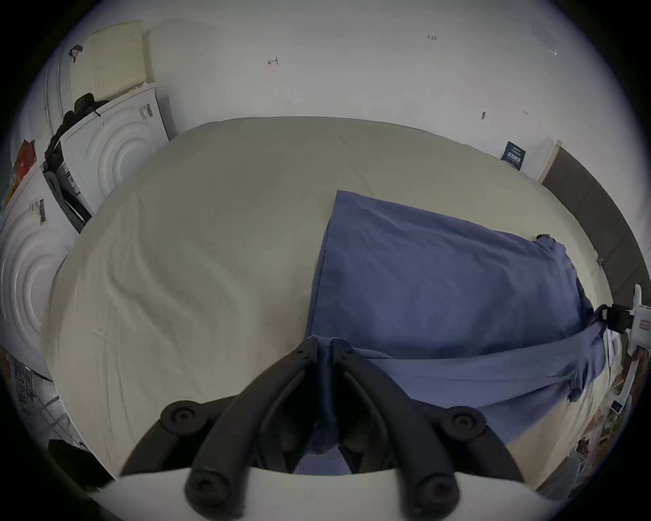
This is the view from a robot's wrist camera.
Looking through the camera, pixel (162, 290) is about 17.2 centimetres away.
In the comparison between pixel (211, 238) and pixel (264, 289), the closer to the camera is pixel (264, 289).
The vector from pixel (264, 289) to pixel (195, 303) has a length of 7.8 centimetres.
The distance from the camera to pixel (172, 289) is 17.4 centimetres.
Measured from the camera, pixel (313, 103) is 64.5 centimetres away.
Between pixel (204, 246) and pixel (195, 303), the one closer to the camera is pixel (195, 303).
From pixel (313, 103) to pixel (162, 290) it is 86.7 centimetres.
